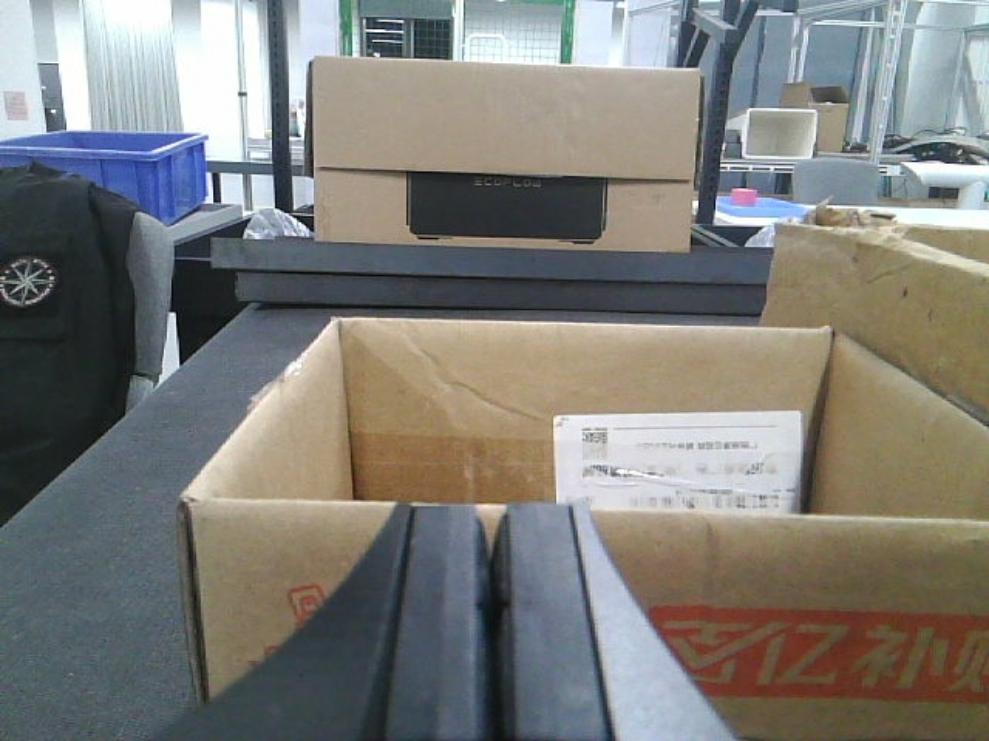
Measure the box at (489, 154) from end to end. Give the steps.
True size ≈ 47.7 cm
Edges: (314, 148), (694, 161)
Size in the image = √((694 - 314)² + (161 - 148)²) = 380 px
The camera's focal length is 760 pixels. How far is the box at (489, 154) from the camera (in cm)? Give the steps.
Depth = focal length × true size / size in the image = 760 × 47.7 / 380 = 95.4 cm
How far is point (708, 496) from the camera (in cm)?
31.3
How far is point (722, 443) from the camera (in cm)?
31.3
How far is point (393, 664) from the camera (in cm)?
7.1
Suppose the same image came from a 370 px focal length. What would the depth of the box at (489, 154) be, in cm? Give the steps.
Depth = focal length × true size / size in the image = 370 × 47.7 / 380 = 46.4 cm
